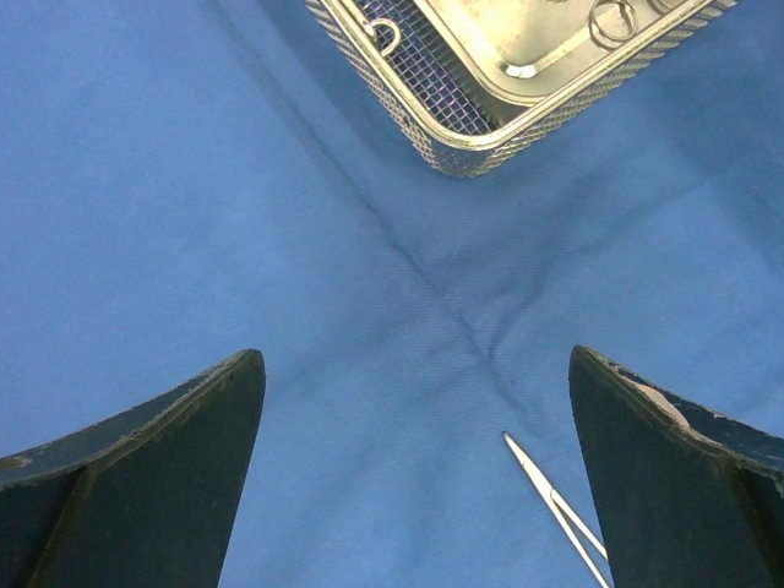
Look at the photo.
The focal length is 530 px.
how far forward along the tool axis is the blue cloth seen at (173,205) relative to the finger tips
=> 144 mm.
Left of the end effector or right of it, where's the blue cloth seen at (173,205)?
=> Left.
